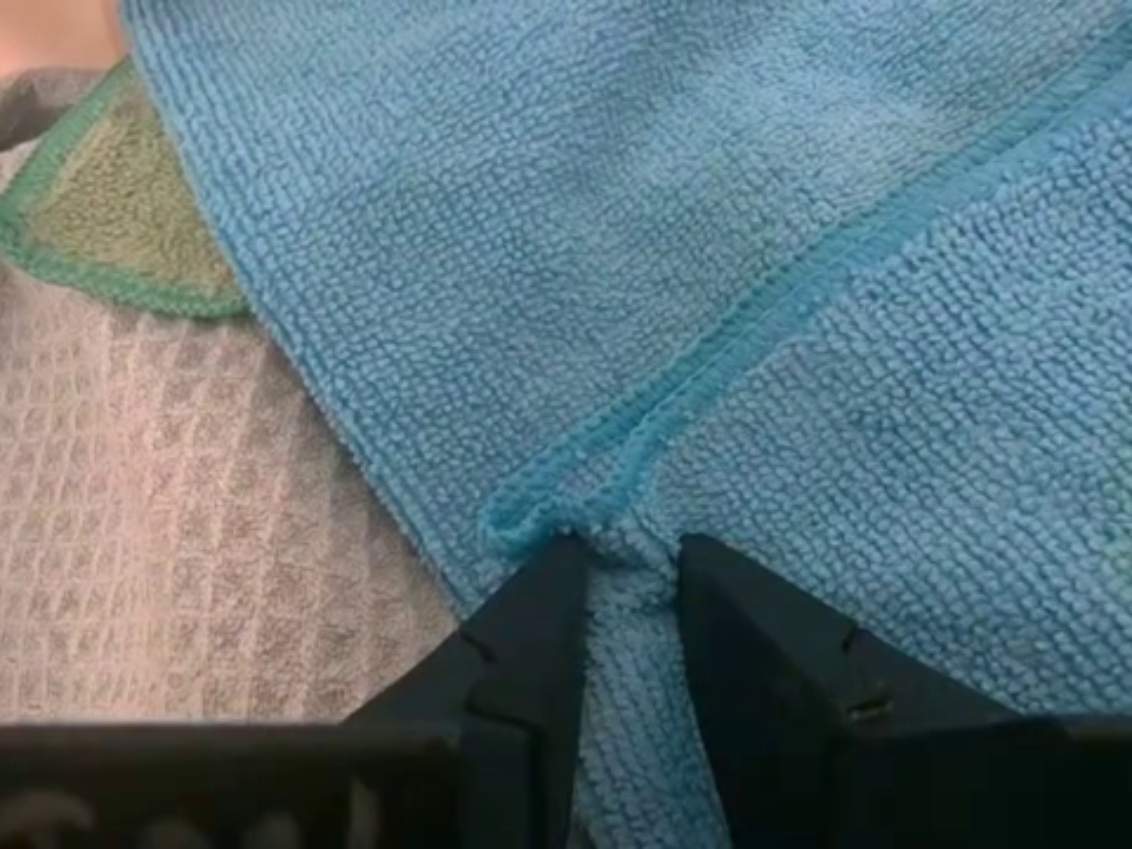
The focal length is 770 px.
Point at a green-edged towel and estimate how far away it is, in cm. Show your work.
Pixel: (97, 201)
Edges: (18, 266), (190, 184)
Size in the image = √((190 − 18)² + (266 − 184)²) = 191 px
True size ≈ 3.3 cm
Distance from the camera = focal length × true size / size in the image = 770 × 3.3 / 191 = 13.3 cm
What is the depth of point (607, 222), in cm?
12.6
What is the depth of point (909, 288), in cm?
10.7
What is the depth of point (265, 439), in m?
0.119
